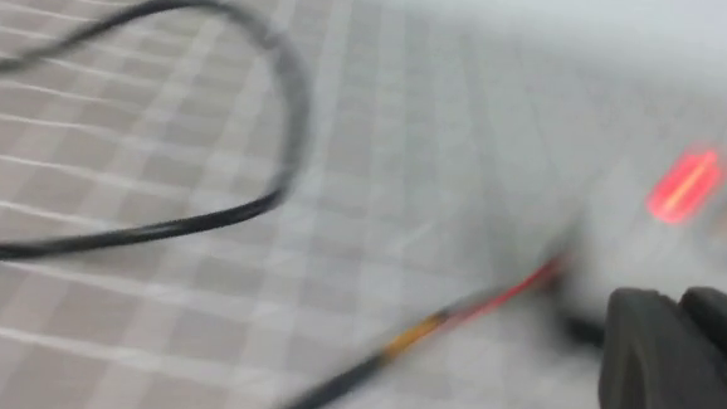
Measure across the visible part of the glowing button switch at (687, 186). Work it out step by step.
Actual size ≈ 2.1 cm
Opposite edges: (670, 170), (704, 201)
Size in the image = sqrt((704 - 670)^2 + (201 - 170)^2) = 46 px
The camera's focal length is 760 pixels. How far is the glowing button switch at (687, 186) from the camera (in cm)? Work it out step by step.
Depth = focal length * actual size / size in the image = 760 * 2.1 / 46 = 34.7 cm
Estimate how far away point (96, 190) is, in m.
0.399
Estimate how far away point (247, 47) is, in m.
0.596
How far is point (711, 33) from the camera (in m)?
0.745
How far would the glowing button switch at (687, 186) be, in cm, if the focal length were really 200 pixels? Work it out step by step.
Depth = focal length * actual size / size in the image = 200 * 2.1 / 46 = 9.1 cm
